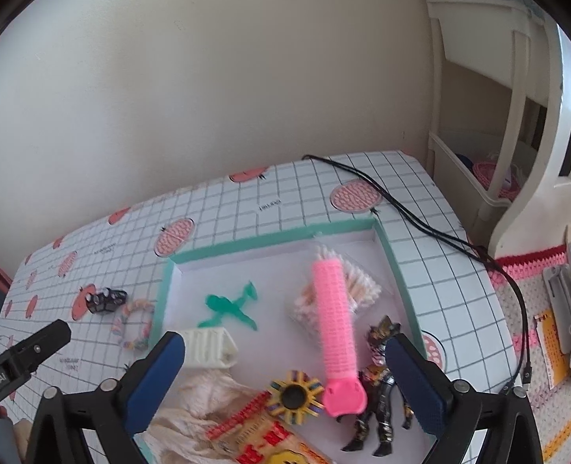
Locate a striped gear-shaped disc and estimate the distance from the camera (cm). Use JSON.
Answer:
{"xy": [296, 397], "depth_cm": 12.4}

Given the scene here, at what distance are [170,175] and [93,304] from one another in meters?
0.32

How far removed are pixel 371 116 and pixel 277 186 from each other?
0.23 metres

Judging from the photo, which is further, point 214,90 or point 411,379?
point 214,90

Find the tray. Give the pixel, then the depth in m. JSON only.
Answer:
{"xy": [271, 239], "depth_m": 0.249}

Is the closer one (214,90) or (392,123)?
(214,90)

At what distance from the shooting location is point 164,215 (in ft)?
1.22

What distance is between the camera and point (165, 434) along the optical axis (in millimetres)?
110

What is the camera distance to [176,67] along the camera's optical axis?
1.030 feet

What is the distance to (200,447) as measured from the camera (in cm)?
11.0

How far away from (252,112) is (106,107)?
0.986 ft

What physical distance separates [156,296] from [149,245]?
0.332ft

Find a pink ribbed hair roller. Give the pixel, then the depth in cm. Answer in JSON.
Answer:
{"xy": [336, 324], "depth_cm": 14.5}

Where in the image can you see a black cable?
(416, 221)

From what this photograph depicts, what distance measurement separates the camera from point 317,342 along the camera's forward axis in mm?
178

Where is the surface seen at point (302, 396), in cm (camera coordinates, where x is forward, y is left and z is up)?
(12.4, -1.1, -10.0)

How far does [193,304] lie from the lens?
0.773ft

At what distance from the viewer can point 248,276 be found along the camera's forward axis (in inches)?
9.64

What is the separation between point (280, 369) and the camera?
6.90 inches

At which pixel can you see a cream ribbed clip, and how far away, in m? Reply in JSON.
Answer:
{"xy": [210, 348], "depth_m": 0.153}

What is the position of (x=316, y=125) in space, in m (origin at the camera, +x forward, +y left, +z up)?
(0.413, -0.057, 0.197)

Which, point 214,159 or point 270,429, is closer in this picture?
point 270,429
